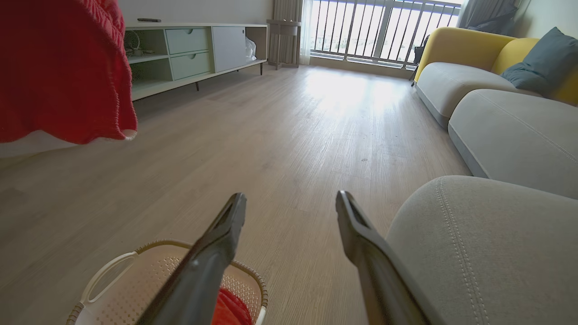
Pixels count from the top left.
**Distance of the low cabinet at pixel (194,50) from the lens in centimeters?**
145.5 centimetres

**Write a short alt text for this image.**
A robot gripper reaches into a bright living room with a sofa, a low cabinet and a woven basket on a wood-look floor.

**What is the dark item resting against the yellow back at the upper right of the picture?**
A cushion

**Hey, which is nearer the camera, the surface at (389,42) or the seat at pixel (474,244)?**
the seat at pixel (474,244)

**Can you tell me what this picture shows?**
It shows a living room seen from behind two dark gripper fingers, with red fabric at the left, a basket below, a grey and yellow sofa at the right, and a railing beyond the window.

